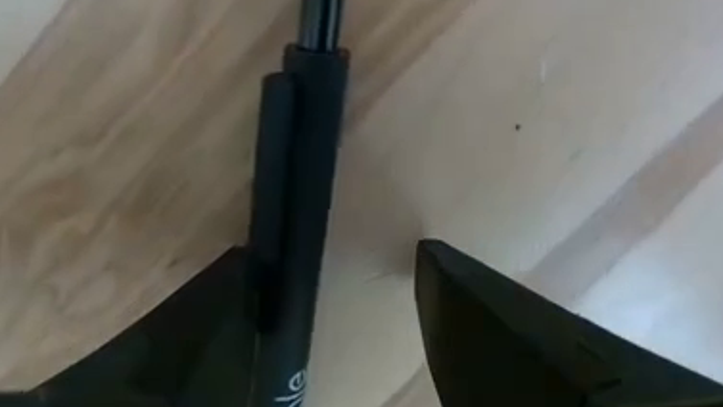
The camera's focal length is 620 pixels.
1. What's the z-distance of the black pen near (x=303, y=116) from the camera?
Approximately 8.8 cm
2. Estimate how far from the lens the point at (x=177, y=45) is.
Approximately 8.7 cm
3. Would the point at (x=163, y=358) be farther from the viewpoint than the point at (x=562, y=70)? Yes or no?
No
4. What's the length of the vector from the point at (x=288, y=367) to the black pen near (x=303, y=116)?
Approximately 4.3 cm
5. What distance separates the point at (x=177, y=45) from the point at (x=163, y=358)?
Approximately 4.5 cm
